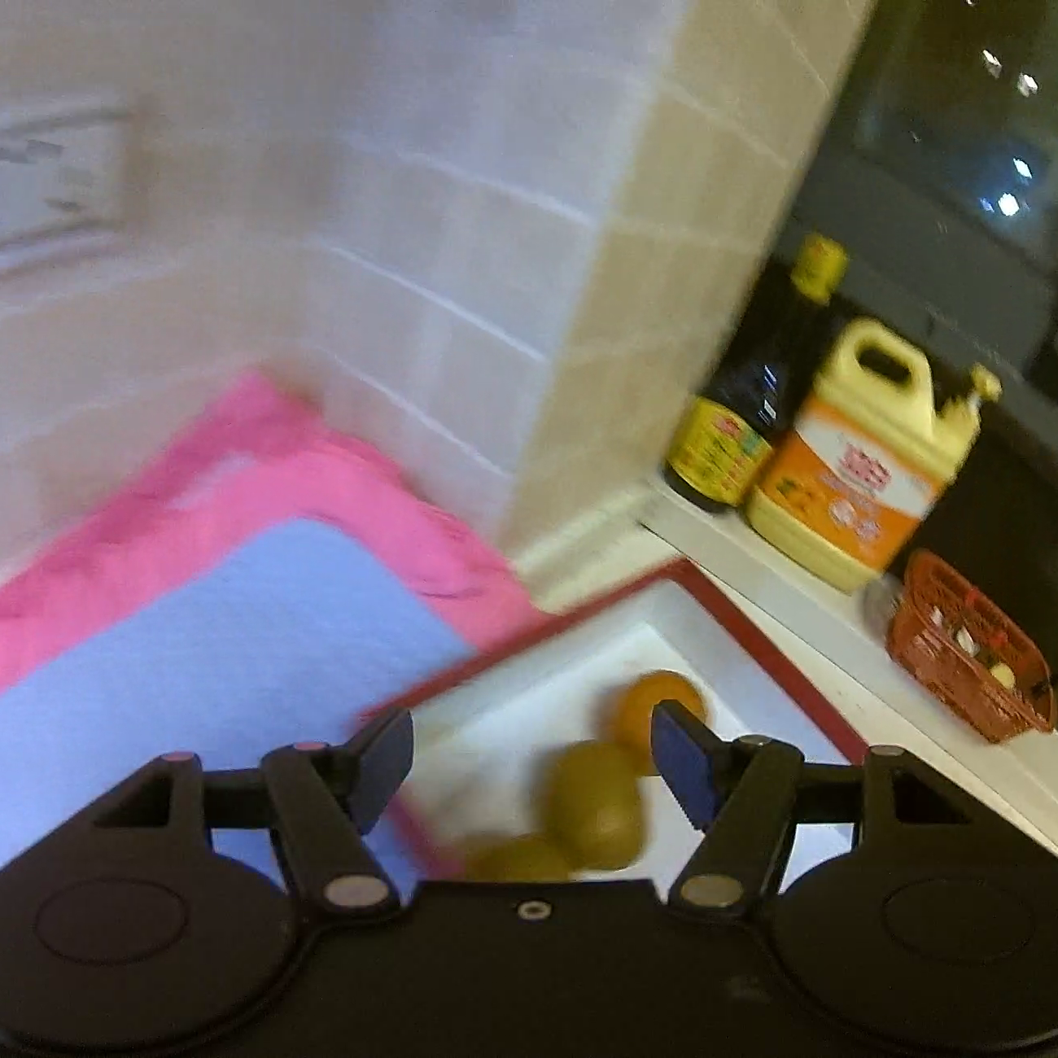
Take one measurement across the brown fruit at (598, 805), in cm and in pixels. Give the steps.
Real size ≈ 4.8 cm
Edge pixels: (541, 815), (642, 798)
Apparent size = sqrt((642 - 541)^2 + (815 - 798)^2) = 102 px
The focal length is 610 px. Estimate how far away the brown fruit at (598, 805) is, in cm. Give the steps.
Depth = focal length * real size / apparent size = 610 * 4.8 / 102 = 28.7 cm
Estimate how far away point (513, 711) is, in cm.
33.9
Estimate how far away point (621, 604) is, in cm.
35.3
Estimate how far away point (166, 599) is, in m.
0.320
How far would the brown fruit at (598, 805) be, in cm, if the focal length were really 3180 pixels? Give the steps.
Depth = focal length * real size / apparent size = 3180 * 4.8 / 102 = 149.6 cm
